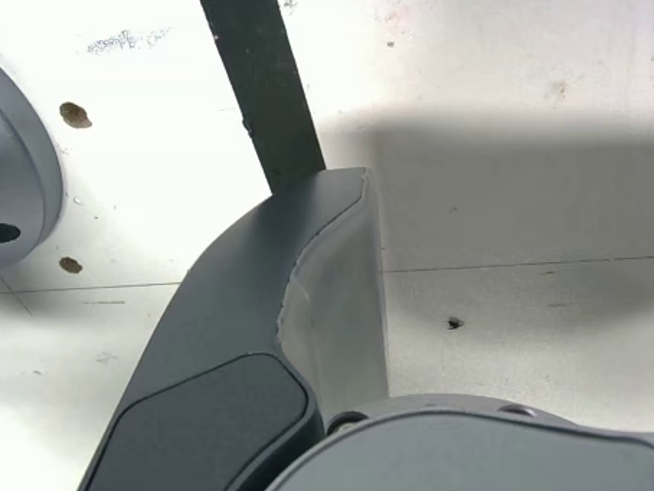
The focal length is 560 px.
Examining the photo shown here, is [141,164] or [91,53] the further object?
[141,164]

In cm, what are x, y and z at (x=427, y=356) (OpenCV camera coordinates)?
(4.0, 4.4, 22.5)

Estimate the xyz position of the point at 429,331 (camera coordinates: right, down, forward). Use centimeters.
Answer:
(4.0, 3.3, 21.5)

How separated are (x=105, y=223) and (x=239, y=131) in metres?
0.068

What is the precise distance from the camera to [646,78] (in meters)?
0.135

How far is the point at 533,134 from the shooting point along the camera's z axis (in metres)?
0.152

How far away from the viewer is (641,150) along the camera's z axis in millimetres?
149

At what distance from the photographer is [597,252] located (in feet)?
0.577

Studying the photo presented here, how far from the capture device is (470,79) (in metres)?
0.144

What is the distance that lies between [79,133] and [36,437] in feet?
0.726

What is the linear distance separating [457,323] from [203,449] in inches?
6.06

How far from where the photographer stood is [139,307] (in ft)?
0.761

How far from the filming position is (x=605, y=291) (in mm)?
186

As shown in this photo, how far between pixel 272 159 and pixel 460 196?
0.058m

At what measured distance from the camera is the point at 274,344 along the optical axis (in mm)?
80

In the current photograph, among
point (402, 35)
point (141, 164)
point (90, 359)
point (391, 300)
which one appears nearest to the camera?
point (402, 35)

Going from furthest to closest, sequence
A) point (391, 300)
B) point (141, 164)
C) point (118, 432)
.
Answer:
1. point (391, 300)
2. point (141, 164)
3. point (118, 432)

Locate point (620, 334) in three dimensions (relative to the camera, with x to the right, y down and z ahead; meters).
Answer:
(0.108, 0.033, 0.199)

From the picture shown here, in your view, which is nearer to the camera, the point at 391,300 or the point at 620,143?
the point at 620,143

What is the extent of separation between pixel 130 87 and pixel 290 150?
0.159 ft

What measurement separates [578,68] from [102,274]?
180 mm

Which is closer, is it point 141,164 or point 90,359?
point 141,164

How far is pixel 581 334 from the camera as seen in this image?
203mm
